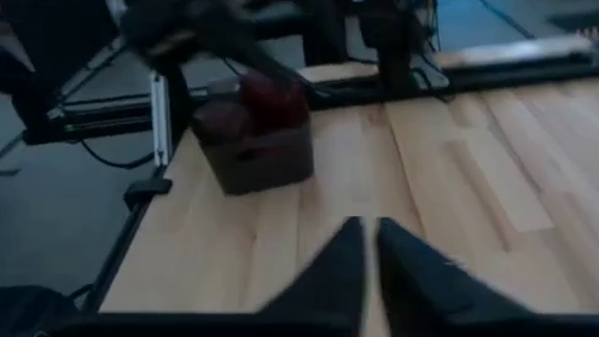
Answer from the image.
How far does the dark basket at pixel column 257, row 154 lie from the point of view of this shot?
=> approximately 18.6 in
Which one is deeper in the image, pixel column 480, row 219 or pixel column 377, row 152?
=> pixel column 377, row 152
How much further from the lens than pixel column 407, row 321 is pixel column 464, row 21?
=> approximately 122.8 in
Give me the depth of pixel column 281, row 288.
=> approximately 15.2 in
